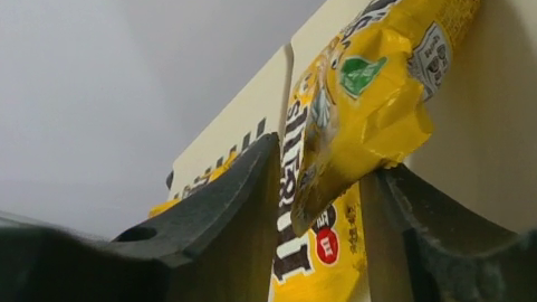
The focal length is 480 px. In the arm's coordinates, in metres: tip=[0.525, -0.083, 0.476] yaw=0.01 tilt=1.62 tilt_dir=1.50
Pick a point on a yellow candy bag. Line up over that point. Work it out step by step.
Yellow candy bag: at (374, 74)
Going straight down, the gripper lands at: (417, 182)
Gap right in the picture ≈ 0.040 m (as if seen from straight overhead; perspective puts the point's pixel left of the landing spot)
Gap up in the picture ≈ -0.010 m (as if seen from straight overhead; perspective puts the point's pixel above the landing spot)
Picture right, in the arm's axes = (cos(yaw), sin(yaw)) = (cos(0.01), sin(0.01)) = (1.000, 0.010)
Picture up, in the arm's axes = (-sin(yaw), cos(yaw)) = (-0.010, 1.000)
Move = gap right × picture right + gap up × picture up = 0.040 × (1.000, 0.010) + (-0.010) × (-0.010, 1.000) = (0.040, -0.010) m
Goal = tip + move = (0.525, -0.083) + (0.040, -0.010) = (0.565, -0.093) m
Distance to move = √(0.040² + (-0.010)²) = 0.041 m
Lined up before moving (within 0.02 m)? 0.041 ≥ 0.02, so no
